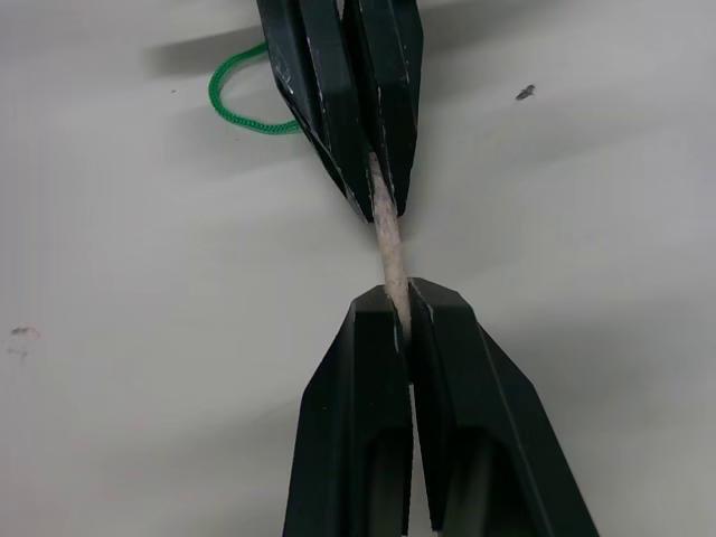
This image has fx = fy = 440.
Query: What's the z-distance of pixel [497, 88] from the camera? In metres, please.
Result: Looks like 0.127 metres.
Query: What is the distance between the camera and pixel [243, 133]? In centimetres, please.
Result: Looks like 12.7 centimetres.
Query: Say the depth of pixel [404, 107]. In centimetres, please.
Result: 9.8 centimetres from the camera.
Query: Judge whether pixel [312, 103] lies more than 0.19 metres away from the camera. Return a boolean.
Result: false
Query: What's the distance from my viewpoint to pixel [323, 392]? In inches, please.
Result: Somewhere near 2.6 inches.
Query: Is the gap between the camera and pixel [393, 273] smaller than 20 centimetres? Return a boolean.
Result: true
